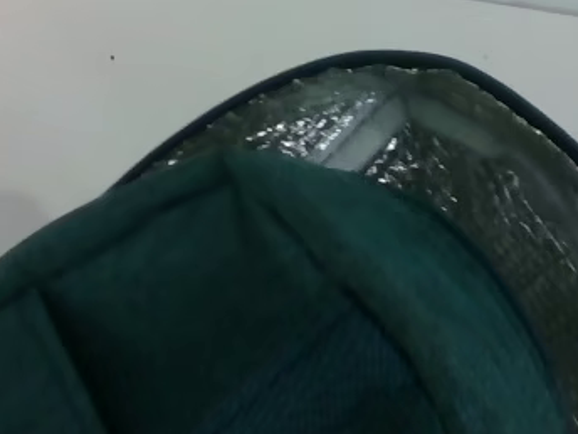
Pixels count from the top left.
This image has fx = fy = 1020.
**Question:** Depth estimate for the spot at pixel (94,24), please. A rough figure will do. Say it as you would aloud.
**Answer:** forty-six centimetres

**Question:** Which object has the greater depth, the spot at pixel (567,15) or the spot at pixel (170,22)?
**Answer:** the spot at pixel (567,15)

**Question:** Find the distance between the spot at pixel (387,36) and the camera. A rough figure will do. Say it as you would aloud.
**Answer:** sixty-one centimetres

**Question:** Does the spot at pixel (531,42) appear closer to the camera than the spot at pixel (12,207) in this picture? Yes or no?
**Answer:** no

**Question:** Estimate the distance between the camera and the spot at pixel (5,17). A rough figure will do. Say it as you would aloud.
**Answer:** forty-two centimetres

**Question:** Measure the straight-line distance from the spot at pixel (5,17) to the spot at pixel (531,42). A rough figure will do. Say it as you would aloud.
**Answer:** forty-two centimetres

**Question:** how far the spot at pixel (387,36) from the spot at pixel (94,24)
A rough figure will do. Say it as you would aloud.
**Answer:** twenty-one centimetres

